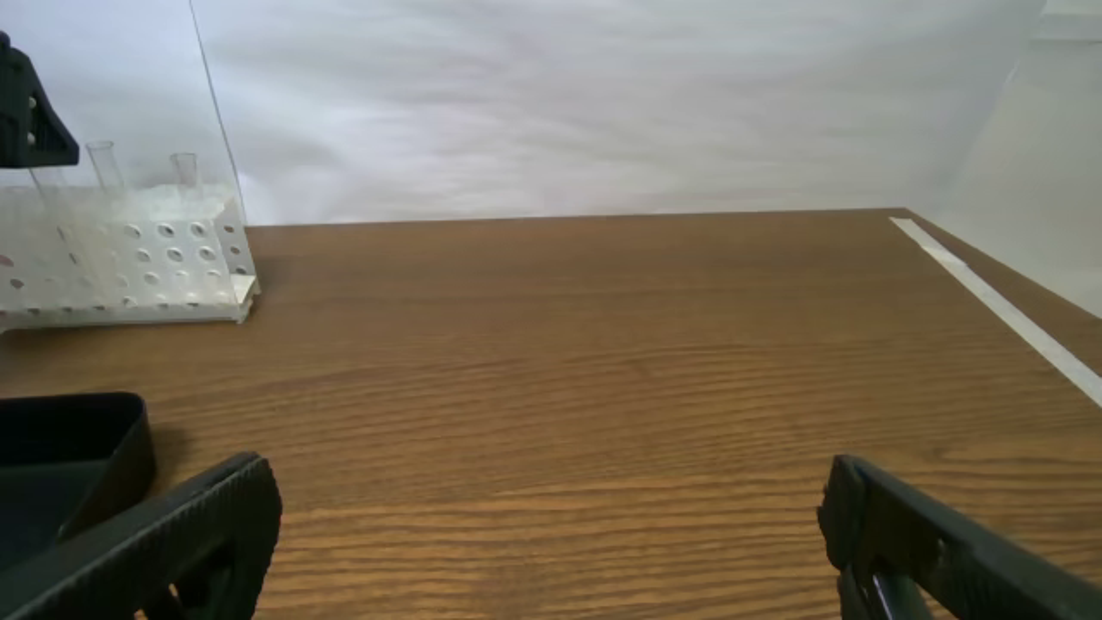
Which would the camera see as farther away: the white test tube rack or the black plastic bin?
white test tube rack
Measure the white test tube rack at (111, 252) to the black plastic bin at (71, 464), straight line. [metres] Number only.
0.168
